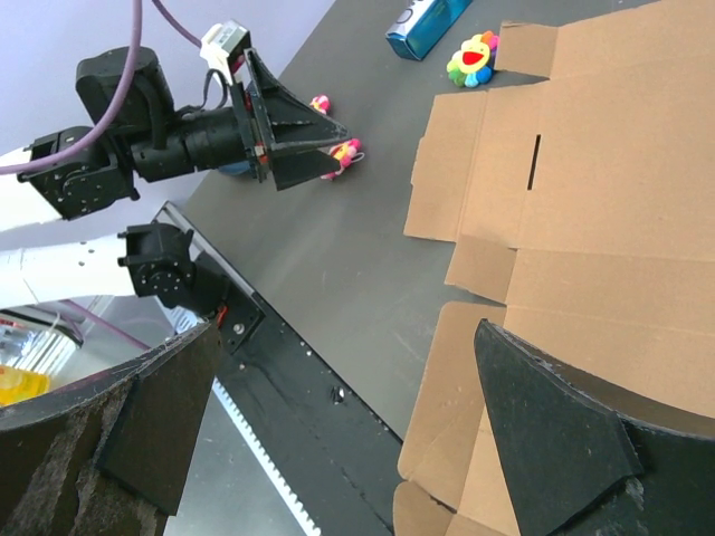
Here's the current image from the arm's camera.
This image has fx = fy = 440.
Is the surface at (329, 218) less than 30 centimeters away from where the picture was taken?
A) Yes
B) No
B
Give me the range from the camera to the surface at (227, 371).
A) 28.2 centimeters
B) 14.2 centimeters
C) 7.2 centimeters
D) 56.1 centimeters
D
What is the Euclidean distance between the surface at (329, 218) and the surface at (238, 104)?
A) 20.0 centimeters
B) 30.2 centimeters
A
